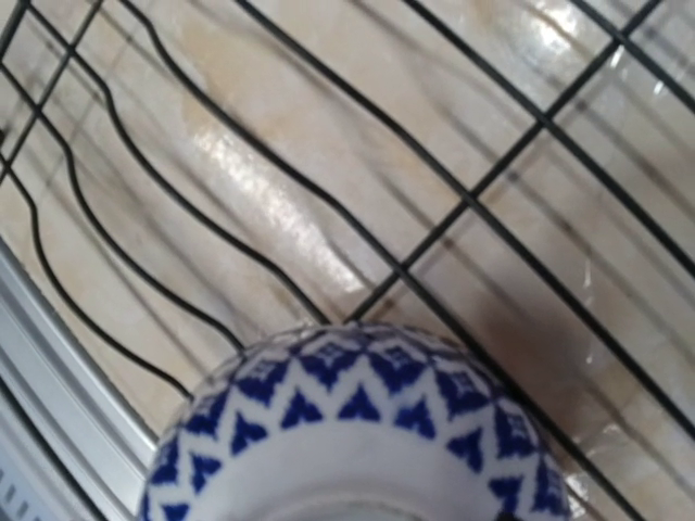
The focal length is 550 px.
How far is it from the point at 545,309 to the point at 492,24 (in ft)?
0.266

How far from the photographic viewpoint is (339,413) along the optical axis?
10.2 cm

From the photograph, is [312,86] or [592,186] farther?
[312,86]

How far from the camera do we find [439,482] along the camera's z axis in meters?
0.094

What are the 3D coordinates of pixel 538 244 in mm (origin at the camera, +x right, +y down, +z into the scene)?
(54, -4, 149)

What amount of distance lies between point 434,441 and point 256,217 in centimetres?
10.3

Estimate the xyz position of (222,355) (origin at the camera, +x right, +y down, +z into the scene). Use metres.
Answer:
(-0.042, 0.033, 0.192)

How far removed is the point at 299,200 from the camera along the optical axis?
17.2 cm

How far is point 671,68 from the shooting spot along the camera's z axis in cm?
12.8

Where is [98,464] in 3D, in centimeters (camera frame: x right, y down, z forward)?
(-10.8, 9.0, 22.5)

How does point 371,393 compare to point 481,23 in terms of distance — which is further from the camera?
point 481,23

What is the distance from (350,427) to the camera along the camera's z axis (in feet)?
0.328

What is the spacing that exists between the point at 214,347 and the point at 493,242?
0.103 m

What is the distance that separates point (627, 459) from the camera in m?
0.148

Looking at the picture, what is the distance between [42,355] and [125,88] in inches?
4.90

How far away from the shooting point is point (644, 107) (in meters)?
0.133

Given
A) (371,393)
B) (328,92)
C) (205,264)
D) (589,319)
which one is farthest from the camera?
(205,264)

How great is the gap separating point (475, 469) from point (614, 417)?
0.073 m

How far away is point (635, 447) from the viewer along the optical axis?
0.146 meters

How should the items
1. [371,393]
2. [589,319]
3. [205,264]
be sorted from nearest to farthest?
[371,393] < [589,319] < [205,264]

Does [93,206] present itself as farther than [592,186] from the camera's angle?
Yes

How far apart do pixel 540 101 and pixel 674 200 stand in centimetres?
4.5

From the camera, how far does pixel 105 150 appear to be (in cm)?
19.8
